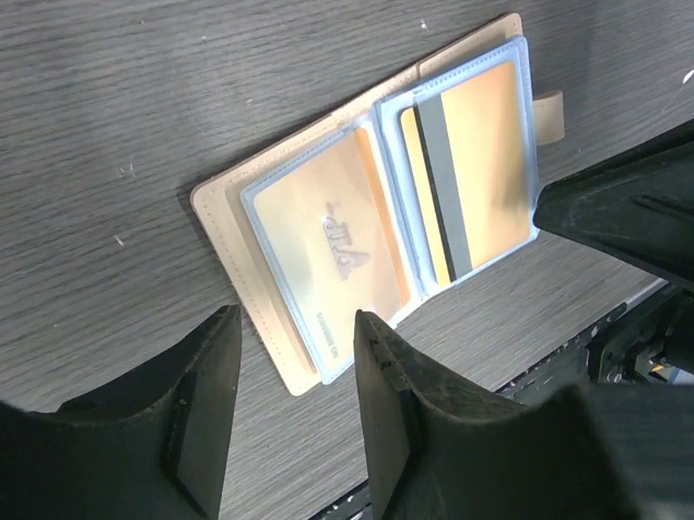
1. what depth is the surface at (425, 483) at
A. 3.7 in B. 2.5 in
B.
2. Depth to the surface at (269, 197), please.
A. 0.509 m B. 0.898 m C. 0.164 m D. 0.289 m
C.
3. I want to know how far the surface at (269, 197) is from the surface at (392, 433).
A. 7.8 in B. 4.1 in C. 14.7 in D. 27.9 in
B.
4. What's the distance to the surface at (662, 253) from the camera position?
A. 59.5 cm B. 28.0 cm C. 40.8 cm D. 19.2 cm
D.
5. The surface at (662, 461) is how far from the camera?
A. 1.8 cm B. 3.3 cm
B.
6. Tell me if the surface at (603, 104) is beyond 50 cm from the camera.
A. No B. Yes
A.
